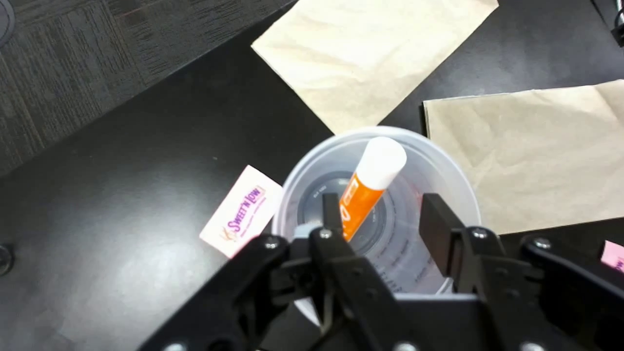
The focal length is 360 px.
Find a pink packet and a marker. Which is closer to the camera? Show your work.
Pink packet: pixel (243, 209), depth ≈ 25.5 cm
Marker: pixel (361, 199), depth ≈ 17.7 cm
Comparison: 17.7 < 25.5
Closer to the camera: marker
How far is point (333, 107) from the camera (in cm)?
26.4
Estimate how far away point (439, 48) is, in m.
0.274
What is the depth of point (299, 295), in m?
0.122
